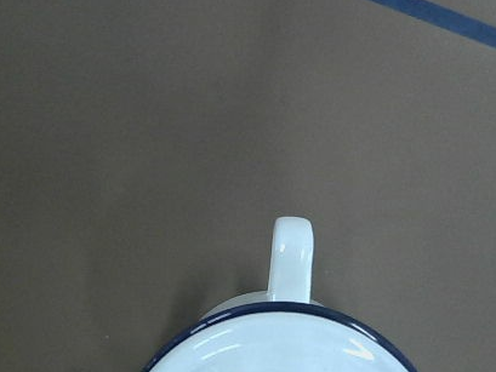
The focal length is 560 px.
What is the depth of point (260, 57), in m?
0.281
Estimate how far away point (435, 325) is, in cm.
28.1
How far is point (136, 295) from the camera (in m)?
0.284
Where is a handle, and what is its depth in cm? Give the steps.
Position in the image: (292, 234)
Edge pixels: (271, 258), (312, 261)
Size in the image = √((312 - 271)² + (261 - 258)²) = 41 px
Actual size ≈ 1.5 cm
Distance = focal length × actual size / size in the image = 560 × 1.5 / 41 = 20.5 cm
